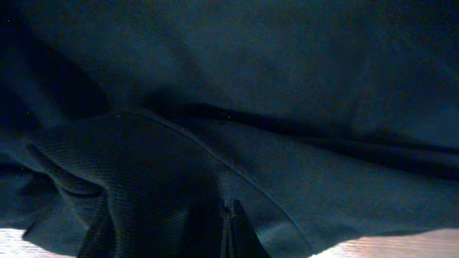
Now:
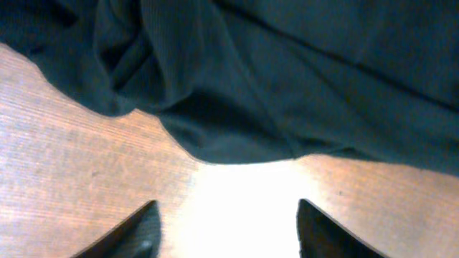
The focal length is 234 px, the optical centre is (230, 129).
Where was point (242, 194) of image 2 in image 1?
out of view
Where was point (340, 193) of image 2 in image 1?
out of view
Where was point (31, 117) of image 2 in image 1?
out of view
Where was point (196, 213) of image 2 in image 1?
out of view
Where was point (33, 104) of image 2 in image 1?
out of view
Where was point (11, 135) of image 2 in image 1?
out of view
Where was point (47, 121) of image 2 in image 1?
out of view
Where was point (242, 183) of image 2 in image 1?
out of view
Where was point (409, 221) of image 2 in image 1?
out of view
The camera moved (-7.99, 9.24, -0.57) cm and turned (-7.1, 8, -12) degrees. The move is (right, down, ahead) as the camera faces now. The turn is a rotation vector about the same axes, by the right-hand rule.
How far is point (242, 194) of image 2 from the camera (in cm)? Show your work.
Same point in image 1: out of view, so can't triangulate
Depth ≈ 20.0 cm
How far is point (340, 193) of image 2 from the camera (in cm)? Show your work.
Same point in image 1: out of view, so can't triangulate
Depth ≈ 23.5 cm
